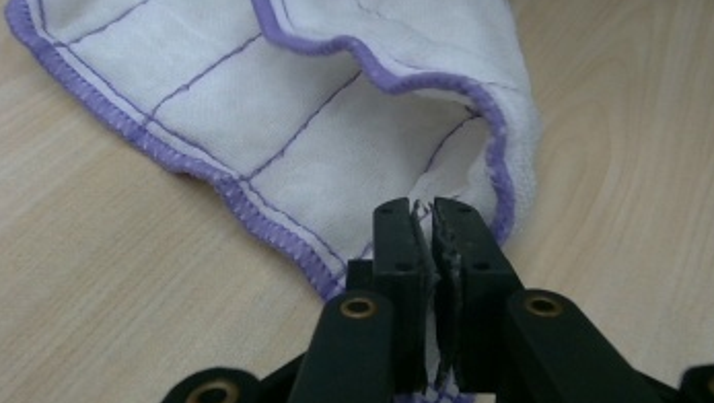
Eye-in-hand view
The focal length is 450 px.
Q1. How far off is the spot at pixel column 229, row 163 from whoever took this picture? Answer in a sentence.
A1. That's 14.4 cm.

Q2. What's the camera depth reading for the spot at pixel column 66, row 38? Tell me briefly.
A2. About 16.3 cm.

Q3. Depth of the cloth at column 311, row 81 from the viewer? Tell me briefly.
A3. Estimated at 16.1 cm.

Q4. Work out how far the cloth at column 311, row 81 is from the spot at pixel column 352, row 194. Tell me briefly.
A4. 5.3 cm

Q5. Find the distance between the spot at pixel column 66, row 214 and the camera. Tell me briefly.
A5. 13.4 cm.

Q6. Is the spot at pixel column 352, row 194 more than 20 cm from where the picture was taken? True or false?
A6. False.

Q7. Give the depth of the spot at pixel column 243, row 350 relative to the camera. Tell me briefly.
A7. 11.6 cm, roughly.

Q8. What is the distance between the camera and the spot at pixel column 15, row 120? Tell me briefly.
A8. 15.1 cm or so.

